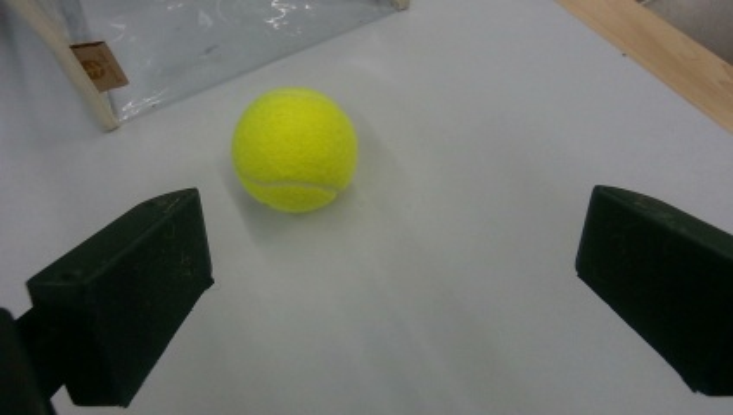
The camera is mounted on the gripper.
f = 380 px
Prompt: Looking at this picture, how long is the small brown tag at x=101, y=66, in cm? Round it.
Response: Roughly 3 centimeters at its longest.

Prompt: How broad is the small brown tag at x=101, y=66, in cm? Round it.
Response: Somewhere near 2 centimeters.

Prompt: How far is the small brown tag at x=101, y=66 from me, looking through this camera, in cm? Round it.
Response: About 22 centimeters from the camera.

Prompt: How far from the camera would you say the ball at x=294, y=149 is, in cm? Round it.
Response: The depth is 17 centimeters.

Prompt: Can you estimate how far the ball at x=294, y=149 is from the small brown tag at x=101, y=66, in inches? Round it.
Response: Best guess: 5 inches.

